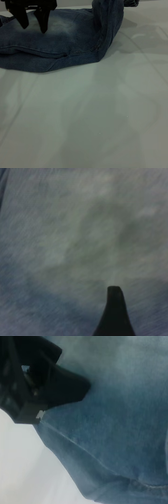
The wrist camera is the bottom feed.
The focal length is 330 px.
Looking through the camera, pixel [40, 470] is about 43.6 cm away.
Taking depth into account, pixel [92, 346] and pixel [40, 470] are 18.8 cm apart.
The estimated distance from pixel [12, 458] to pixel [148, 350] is 28.4 cm.
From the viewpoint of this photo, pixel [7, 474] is 48.9 cm away.
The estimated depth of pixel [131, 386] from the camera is 28.4 cm.
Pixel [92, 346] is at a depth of 33.0 cm.
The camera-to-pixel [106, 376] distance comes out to 30.7 cm.
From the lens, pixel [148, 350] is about 28.1 cm away.
